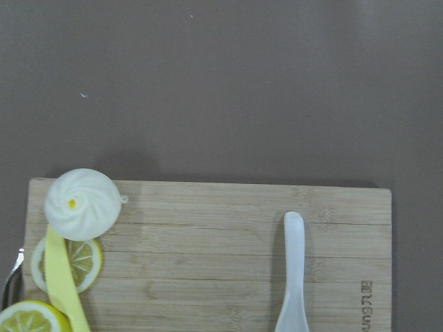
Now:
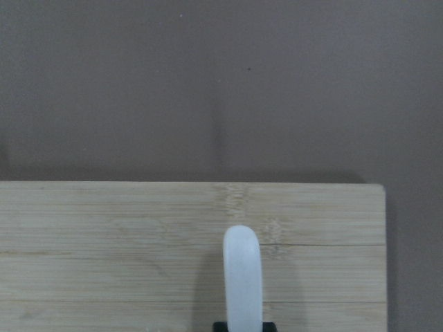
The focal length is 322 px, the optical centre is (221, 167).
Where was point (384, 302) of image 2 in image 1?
[389, 259]
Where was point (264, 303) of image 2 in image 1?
[320, 257]
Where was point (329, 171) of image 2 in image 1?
[357, 180]
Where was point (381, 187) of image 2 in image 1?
[389, 190]
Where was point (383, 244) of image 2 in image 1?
[390, 224]
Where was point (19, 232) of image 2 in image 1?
[174, 212]
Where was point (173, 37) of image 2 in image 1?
[262, 94]
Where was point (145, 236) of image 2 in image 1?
[250, 216]
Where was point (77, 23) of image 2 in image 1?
[202, 83]
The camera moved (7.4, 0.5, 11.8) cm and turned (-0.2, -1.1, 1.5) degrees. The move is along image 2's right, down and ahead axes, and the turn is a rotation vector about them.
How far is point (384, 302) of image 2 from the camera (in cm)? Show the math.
Match in image 1: (389, 259)
Lens distortion: small
Without the rotation = (389, 259) rotated by (0.2, 1.1, -1.5) degrees = (399, 254)
Parallax in y = 254 - 302 = -48 px
Pixels from centre = 254 - 167 = 87 px
Depth = (focal length * move down - pixels from centre * move ahead) / parallax = (322 * 0.5 - 87 * 11.8) / (-48) = (161 - 1026.6) / (-48) = -865.6 / (-48) = 18.0 cm
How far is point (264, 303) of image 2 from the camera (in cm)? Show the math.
Match in image 1: (320, 257)
Lens distortion: small
Without the rotation = (320, 257) rotated by (0.2, 1.1, -1.5) degrees = (329, 254)
Parallax in x = 329 - 264 = 65 px
Pixels from centre = 329 - 221 = 108 px
Depth = (focal length * move right - pixels from centre * move ahead) / parallax = (322 * 7.4 - 108 * 11.8) / 65 = (2382.8 - 1274.4) / 65 = 1108.4 / 65 = 17.1 cm
